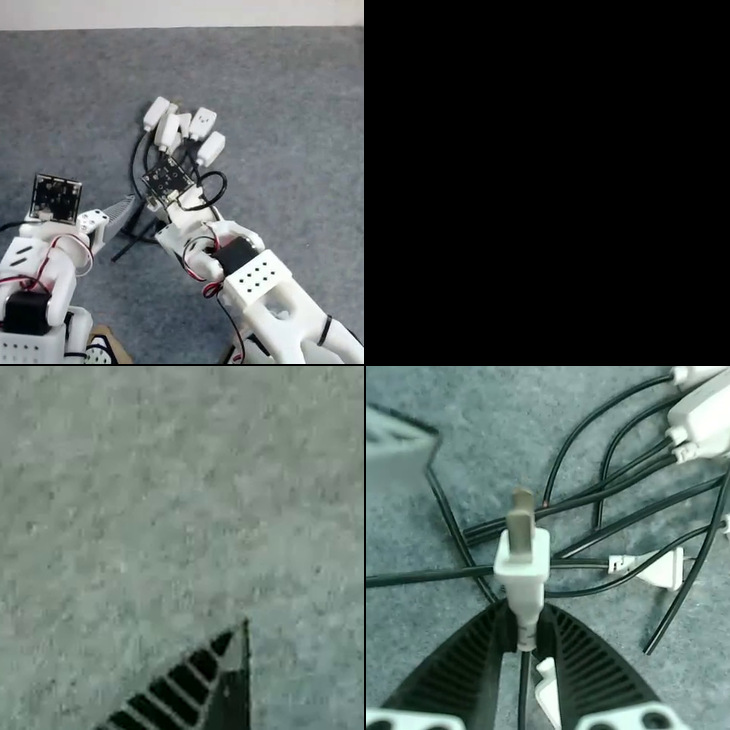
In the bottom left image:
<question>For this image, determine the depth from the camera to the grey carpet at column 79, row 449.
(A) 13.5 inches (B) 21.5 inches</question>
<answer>(A)</answer>
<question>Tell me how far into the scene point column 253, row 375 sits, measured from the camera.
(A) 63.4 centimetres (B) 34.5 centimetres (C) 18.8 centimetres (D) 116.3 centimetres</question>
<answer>(B)</answer>
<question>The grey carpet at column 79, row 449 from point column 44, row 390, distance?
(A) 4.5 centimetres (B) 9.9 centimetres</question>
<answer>(A)</answer>
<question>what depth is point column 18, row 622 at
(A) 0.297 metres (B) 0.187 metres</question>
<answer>(A)</answer>
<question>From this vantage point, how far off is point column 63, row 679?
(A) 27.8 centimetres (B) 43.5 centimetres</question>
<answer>(A)</answer>
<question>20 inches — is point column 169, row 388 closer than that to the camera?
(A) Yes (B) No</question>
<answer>(A)</answer>
